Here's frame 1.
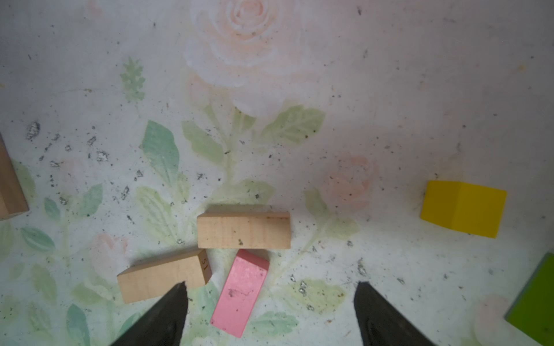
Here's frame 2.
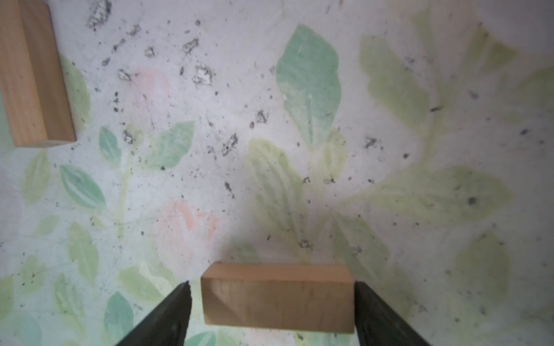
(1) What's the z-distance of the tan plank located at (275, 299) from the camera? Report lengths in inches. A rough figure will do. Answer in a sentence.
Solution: Seen from the camera, the tan plank located at (275, 299) lies at a depth of 4 inches.
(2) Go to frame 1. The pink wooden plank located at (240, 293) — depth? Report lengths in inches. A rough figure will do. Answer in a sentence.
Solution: As far as I can tell, the pink wooden plank located at (240, 293) is 6 inches from the camera.
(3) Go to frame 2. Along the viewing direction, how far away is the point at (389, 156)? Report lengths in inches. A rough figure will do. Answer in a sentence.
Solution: The z-distance from the camera to the point at (389, 156) is 4 inches.
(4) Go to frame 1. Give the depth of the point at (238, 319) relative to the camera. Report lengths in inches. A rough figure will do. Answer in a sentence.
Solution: The depth at the point at (238, 319) is 6 inches.
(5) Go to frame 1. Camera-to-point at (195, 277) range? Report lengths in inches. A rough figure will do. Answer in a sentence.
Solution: Measured from the camera, the point at (195, 277) is 6 inches away.
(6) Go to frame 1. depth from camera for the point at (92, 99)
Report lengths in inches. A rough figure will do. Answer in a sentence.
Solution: The distance between the lens and the point at (92, 99) is 7 inches.
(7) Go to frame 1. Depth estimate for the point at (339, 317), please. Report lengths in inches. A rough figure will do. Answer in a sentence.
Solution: The point at (339, 317) appears at a camera distance of 7 inches.
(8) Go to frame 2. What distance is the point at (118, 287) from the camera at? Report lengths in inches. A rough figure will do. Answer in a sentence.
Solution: As far as I can tell, the point at (118, 287) is 5 inches from the camera.
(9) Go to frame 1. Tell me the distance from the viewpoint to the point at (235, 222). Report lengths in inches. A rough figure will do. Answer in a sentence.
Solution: The point at (235, 222) sits 6 inches from the camera.
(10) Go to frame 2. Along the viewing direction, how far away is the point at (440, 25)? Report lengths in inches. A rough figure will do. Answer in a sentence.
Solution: The z-distance from the camera to the point at (440, 25) is 3 inches.
